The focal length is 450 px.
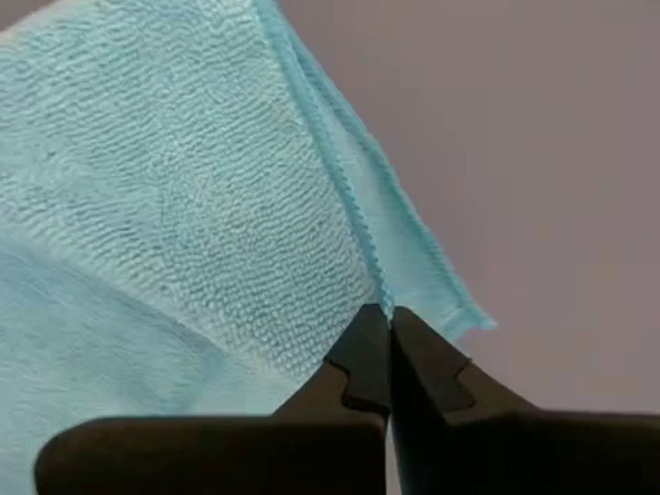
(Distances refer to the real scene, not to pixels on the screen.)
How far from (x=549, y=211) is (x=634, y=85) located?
63 mm

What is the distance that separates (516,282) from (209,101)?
128mm

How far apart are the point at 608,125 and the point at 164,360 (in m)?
0.189

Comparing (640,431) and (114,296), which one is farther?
(114,296)

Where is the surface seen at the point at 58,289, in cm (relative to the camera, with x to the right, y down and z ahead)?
(-8.2, 1.3, 13.5)

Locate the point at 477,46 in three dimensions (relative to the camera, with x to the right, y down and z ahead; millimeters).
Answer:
(56, -76, 167)

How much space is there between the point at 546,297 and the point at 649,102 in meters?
0.091

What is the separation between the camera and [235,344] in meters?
0.143

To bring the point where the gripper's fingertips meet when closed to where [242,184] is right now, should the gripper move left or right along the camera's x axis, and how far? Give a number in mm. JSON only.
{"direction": "left", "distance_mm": 38}

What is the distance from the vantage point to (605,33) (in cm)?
17.4

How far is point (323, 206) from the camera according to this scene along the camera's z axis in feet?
0.452

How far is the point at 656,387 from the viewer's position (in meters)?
0.182

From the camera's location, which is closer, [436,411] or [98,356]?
[436,411]

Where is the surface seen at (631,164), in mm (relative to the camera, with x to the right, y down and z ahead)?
(124, -34, 180)

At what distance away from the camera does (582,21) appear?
0.172m

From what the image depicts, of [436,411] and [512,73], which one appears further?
[512,73]

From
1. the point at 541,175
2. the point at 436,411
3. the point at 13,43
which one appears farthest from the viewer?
the point at 541,175

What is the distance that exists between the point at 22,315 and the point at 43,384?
0.076 feet

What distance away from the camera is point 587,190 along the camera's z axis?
17.7cm

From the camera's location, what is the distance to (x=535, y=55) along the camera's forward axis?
6.70 inches

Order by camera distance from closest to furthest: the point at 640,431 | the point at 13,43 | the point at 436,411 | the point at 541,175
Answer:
the point at 640,431
the point at 436,411
the point at 13,43
the point at 541,175

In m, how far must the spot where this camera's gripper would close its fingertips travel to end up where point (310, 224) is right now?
0.043

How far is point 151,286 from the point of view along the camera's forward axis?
5.35 inches

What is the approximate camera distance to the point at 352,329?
0.088 m

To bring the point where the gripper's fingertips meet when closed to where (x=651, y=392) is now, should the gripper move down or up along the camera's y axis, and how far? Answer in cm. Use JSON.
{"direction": "down", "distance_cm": 4.1}

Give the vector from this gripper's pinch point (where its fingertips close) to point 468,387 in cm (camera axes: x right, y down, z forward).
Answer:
(0.9, 0.2, -4.3)

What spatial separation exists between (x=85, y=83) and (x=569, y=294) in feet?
0.607
